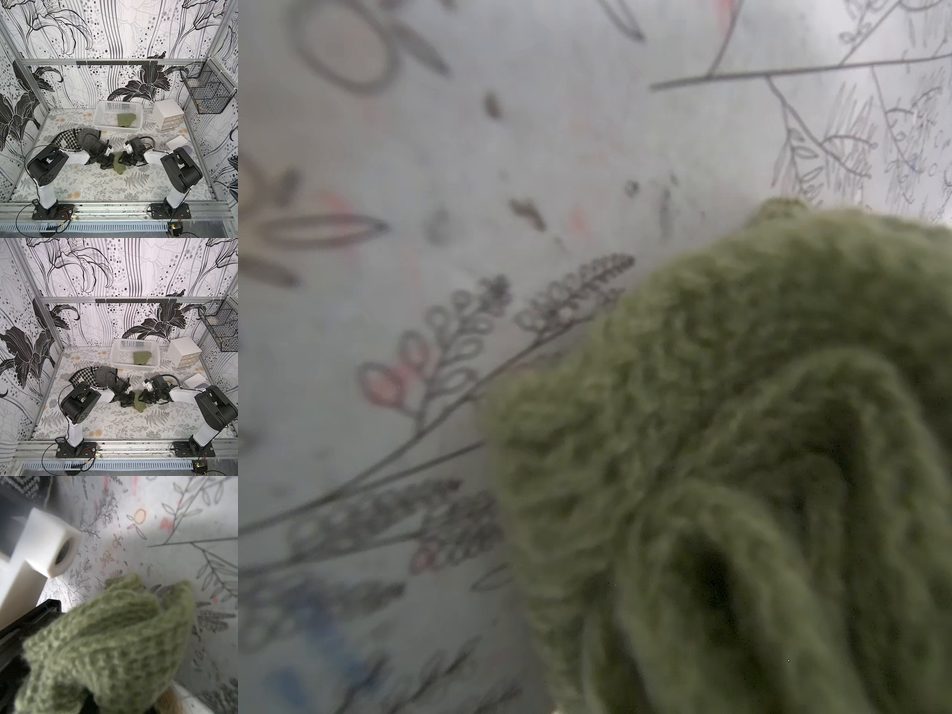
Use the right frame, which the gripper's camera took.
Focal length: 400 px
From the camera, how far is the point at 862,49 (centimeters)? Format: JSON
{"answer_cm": 7.5}
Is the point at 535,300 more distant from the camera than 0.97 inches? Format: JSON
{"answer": true}
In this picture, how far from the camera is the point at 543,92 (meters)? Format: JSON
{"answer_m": 0.043}
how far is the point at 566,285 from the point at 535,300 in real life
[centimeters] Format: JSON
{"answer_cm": 0.4}
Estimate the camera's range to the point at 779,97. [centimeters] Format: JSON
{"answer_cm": 6.5}
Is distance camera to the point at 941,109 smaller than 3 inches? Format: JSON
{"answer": false}
